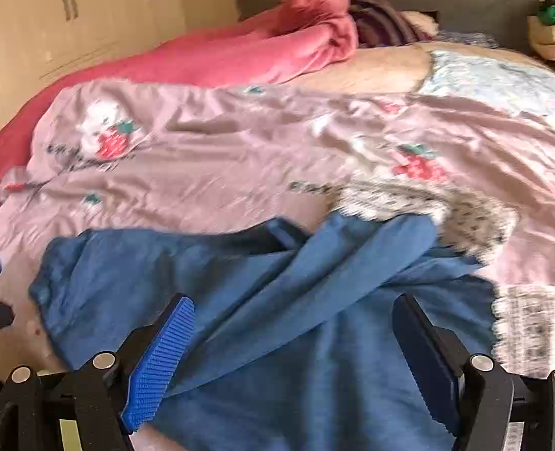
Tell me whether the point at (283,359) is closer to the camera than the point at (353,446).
No.
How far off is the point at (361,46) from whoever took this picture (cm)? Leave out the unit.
124.9
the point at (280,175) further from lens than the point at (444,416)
Yes.
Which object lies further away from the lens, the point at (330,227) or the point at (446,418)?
point at (330,227)
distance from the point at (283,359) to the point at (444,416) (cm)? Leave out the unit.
16.2
